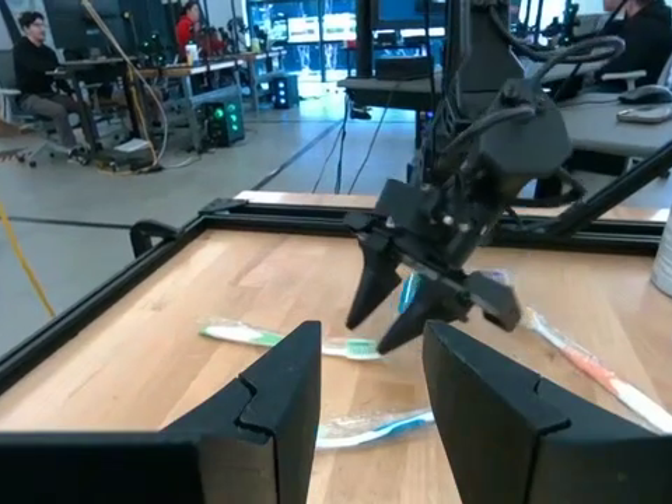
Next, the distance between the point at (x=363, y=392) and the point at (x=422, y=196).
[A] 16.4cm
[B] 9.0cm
[A] 16.4cm

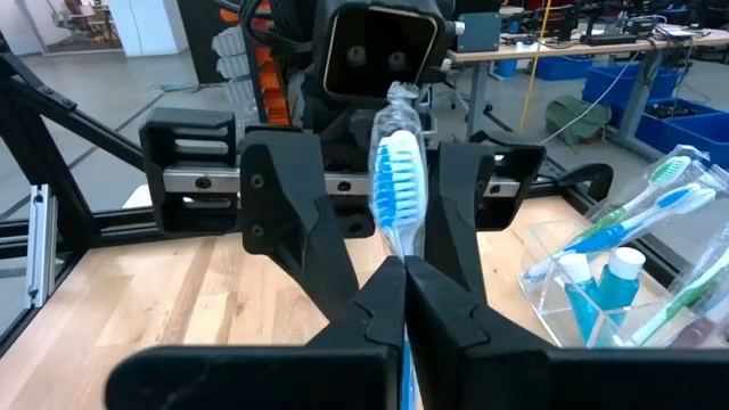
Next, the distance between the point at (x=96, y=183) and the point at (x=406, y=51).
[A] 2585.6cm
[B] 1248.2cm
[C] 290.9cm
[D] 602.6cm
[C] 290.9cm

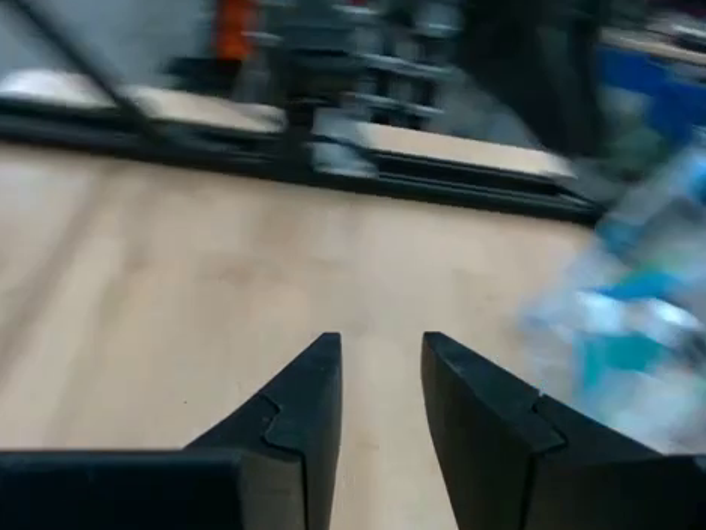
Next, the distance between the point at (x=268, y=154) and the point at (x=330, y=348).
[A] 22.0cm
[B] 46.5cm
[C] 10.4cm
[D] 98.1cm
[B] 46.5cm

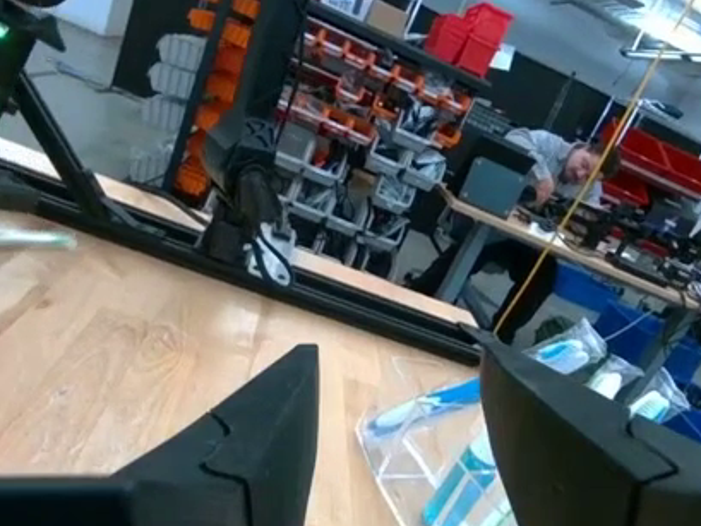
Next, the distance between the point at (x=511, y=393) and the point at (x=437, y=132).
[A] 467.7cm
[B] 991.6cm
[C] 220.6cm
[C] 220.6cm

